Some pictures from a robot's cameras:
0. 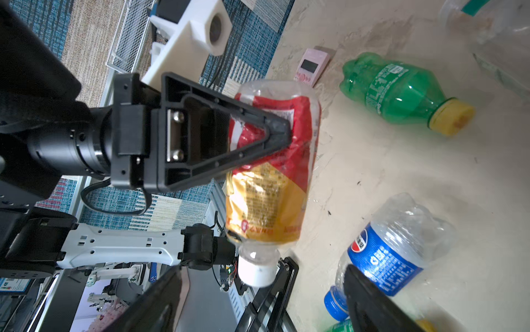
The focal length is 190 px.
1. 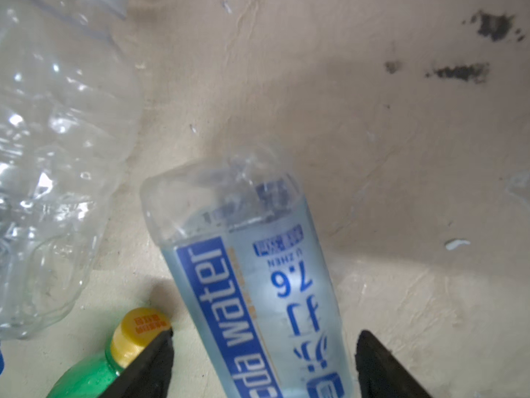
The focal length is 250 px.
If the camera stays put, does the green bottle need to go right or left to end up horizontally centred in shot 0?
left
